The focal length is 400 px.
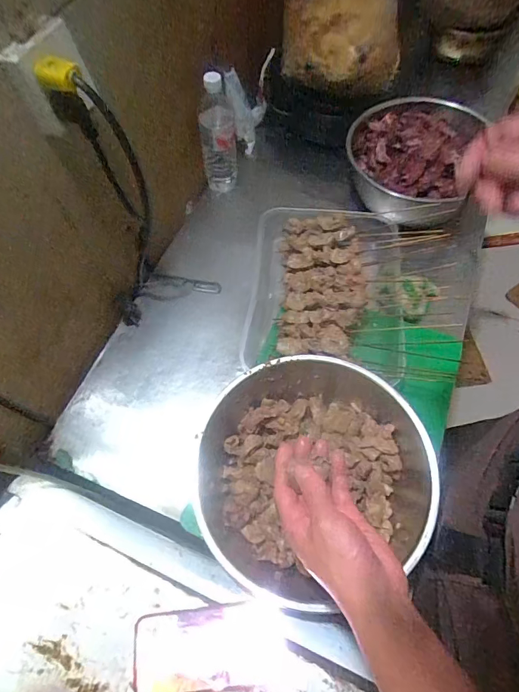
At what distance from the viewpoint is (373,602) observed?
314mm

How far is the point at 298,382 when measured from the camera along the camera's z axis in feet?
2.02

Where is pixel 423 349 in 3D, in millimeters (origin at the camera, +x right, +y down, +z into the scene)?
(255, 5, 623)

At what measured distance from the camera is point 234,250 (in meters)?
0.84

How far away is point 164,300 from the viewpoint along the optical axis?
0.78 meters

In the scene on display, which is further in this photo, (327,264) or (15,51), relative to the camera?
(327,264)

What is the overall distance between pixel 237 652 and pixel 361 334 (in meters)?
0.46

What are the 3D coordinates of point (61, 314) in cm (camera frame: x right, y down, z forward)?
(-35.4, -5.6, 71.0)

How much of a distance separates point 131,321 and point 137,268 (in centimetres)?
11.0

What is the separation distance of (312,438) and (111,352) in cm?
40.6

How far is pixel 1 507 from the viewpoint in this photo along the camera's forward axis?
540mm

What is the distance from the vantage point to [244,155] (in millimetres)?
963

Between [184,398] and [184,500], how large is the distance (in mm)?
167

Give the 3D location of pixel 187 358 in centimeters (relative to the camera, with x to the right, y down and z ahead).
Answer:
(-13.2, 2.3, 72.8)

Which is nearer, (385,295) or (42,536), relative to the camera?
(42,536)

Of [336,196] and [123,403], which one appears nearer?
[123,403]

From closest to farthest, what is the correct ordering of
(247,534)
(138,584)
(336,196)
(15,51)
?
(15,51) → (138,584) → (247,534) → (336,196)

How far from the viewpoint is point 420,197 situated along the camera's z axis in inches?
29.04

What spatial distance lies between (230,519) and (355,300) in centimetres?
39.5

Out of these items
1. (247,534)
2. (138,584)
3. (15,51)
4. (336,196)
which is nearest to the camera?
(15,51)

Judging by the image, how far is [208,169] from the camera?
0.86m

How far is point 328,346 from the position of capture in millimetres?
629

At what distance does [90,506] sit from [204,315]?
379mm
